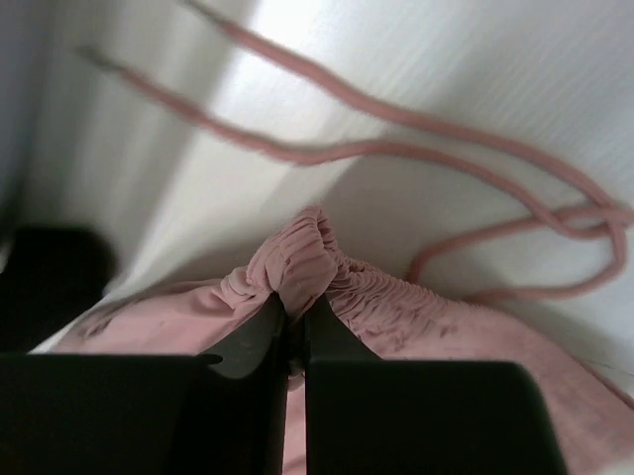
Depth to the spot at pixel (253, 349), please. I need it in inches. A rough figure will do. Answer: It's roughly 3 in from the lens.
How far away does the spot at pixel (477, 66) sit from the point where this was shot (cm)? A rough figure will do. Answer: About 14 cm from the camera.
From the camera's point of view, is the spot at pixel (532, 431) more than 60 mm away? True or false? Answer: false
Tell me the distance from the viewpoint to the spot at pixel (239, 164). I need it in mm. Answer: About 180 mm from the camera.
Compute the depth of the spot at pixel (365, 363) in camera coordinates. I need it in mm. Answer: 33 mm or so.
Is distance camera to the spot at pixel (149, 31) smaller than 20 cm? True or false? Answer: true
